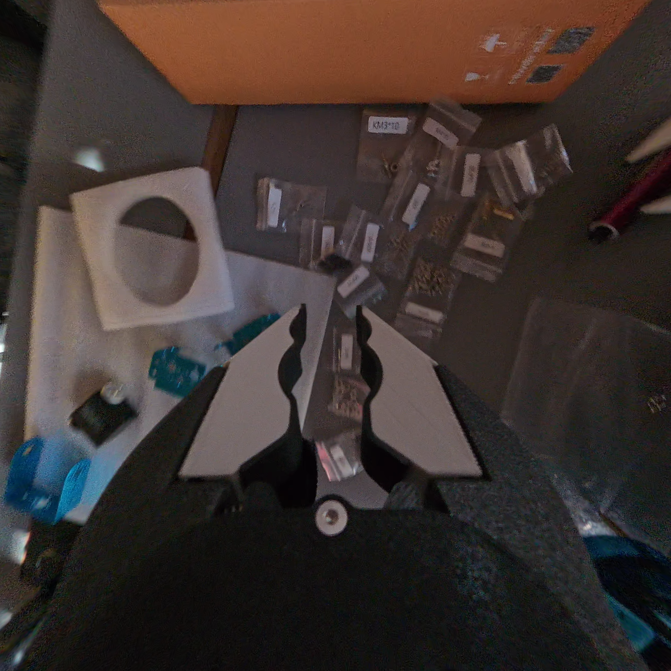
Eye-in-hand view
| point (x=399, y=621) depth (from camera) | 4.0 cm |
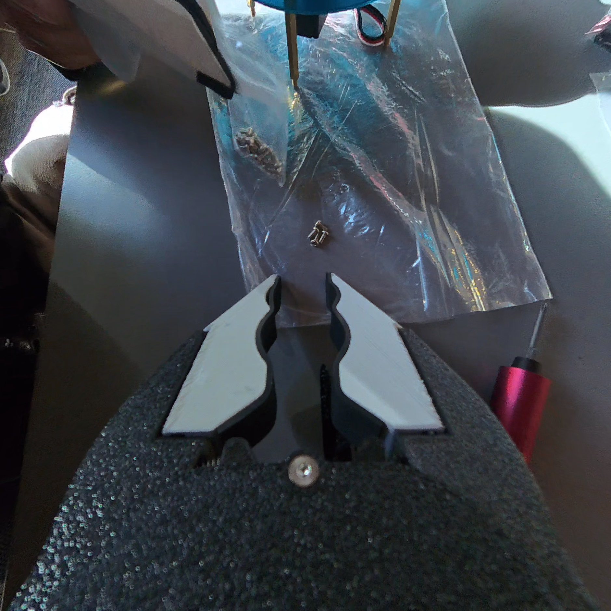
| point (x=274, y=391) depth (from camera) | 7.4 cm |
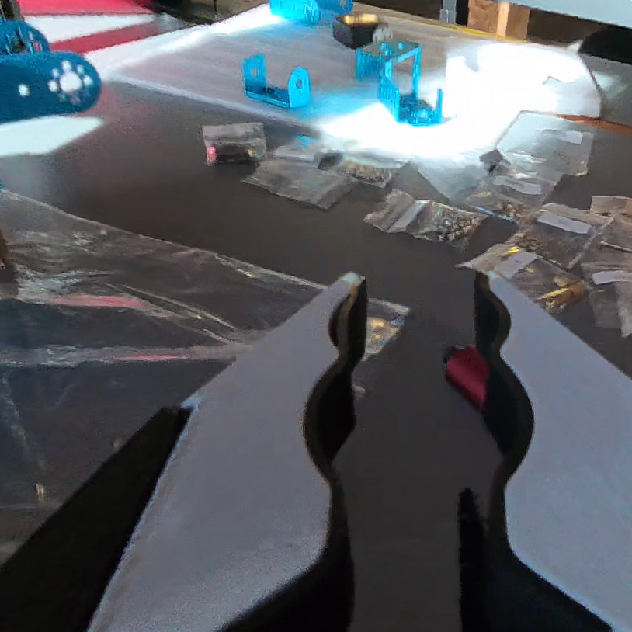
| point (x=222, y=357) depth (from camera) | 27.8 cm |
